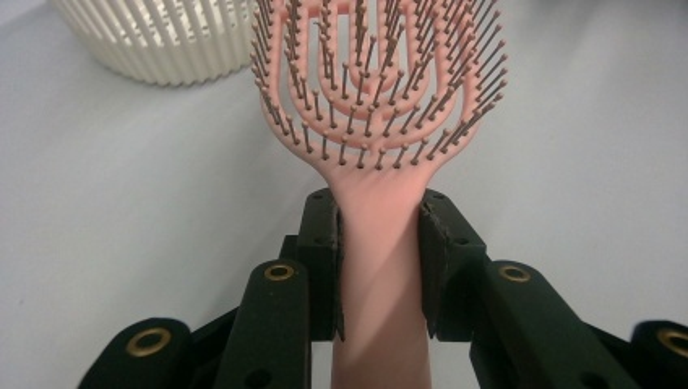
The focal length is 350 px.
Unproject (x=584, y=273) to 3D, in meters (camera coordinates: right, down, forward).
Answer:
(0.116, 0.038, 0.168)

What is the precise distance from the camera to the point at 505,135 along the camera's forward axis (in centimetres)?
20.7

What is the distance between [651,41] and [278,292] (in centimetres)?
33.1

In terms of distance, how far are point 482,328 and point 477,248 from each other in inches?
0.63

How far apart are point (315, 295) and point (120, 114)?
7.16 inches

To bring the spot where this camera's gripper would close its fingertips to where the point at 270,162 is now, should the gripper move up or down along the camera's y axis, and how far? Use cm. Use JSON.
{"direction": "up", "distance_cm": 2.4}

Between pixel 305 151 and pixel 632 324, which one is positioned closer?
pixel 305 151

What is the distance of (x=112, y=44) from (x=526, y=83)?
0.797 feet

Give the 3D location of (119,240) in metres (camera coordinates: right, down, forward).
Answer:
(-0.105, 0.021, 0.163)

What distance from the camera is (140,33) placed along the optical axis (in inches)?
6.74

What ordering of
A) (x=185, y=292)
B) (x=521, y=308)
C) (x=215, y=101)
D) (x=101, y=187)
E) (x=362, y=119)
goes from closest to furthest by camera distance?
(x=521, y=308), (x=362, y=119), (x=185, y=292), (x=101, y=187), (x=215, y=101)

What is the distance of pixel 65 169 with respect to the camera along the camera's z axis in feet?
0.585

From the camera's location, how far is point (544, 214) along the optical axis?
183 mm

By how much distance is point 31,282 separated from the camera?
0.151 meters

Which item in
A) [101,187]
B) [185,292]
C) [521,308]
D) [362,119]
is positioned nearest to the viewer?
[521,308]

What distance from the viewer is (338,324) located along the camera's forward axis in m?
0.081

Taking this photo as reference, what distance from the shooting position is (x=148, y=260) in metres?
0.159

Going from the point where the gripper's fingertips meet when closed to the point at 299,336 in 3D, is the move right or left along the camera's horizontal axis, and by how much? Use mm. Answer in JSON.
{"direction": "left", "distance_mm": 17}

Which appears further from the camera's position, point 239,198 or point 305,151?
point 239,198

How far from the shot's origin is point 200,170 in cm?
18.3

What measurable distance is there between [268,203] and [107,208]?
0.253ft

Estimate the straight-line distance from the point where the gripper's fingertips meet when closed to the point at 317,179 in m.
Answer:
0.077

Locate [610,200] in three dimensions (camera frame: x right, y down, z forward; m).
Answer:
(0.144, 0.003, 0.189)

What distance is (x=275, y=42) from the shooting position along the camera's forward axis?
9.2 cm

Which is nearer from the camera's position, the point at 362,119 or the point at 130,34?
the point at 362,119

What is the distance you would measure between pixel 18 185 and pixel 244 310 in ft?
0.603

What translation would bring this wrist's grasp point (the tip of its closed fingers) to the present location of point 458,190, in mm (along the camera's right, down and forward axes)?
(51, -10, 73)
